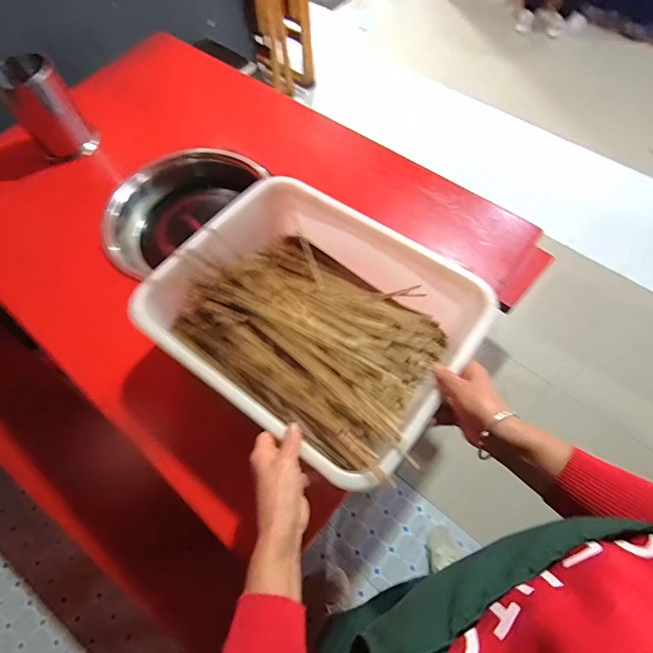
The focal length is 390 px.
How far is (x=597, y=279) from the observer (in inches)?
57.23

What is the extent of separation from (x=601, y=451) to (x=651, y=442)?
0.141 meters

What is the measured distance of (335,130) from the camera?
913 millimetres

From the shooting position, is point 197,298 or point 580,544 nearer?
point 580,544

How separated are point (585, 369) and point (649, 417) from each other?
0.230 m

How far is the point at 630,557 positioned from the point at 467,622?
101 millimetres

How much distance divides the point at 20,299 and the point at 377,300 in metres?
0.696

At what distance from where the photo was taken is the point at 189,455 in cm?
63.1

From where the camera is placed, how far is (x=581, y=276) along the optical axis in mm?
1464

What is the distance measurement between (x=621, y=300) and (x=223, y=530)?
5.190ft

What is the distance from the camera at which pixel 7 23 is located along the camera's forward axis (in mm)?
1160

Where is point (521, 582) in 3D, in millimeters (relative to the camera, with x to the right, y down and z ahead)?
(114, 149, 230)

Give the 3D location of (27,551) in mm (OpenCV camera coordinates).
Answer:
(-911, 683, 1202)

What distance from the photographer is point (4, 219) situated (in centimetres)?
85.6

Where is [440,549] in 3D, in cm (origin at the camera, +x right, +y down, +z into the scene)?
(32.8, 64.2, 113.6)

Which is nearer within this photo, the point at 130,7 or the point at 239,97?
the point at 239,97

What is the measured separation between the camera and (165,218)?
2.823 feet

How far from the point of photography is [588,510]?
0.381 metres

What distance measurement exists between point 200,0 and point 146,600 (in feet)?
6.204

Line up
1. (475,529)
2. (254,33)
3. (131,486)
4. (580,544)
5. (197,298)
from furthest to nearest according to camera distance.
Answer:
(254,33), (475,529), (131,486), (197,298), (580,544)

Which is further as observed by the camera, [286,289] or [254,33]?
[254,33]

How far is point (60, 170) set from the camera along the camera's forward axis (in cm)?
93.3

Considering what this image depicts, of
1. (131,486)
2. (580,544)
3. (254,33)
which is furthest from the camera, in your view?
(254,33)
